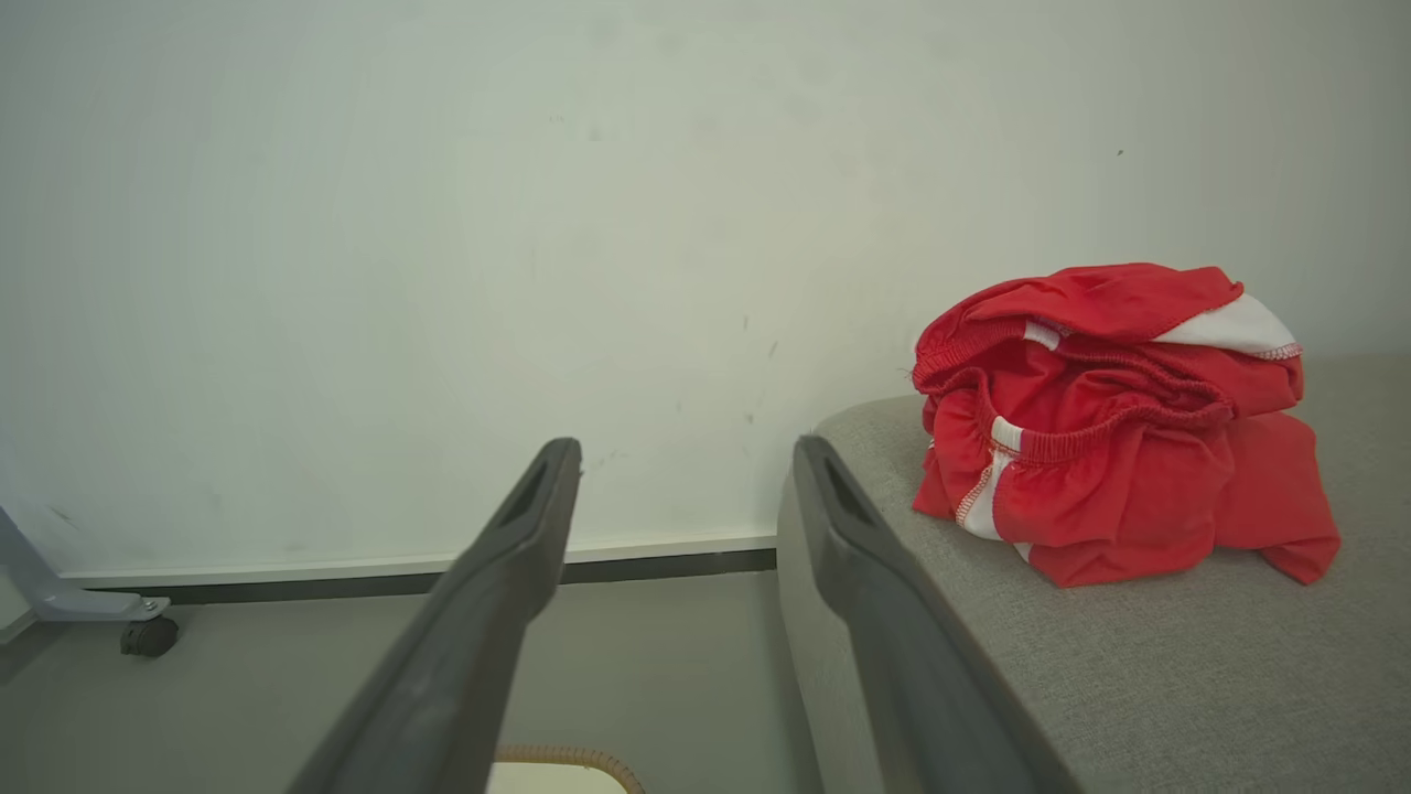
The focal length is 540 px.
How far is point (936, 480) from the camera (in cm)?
35.7
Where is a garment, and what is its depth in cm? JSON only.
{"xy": [1109, 376], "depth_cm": 29.0}
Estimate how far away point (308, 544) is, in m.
0.746
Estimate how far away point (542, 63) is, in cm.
49.9
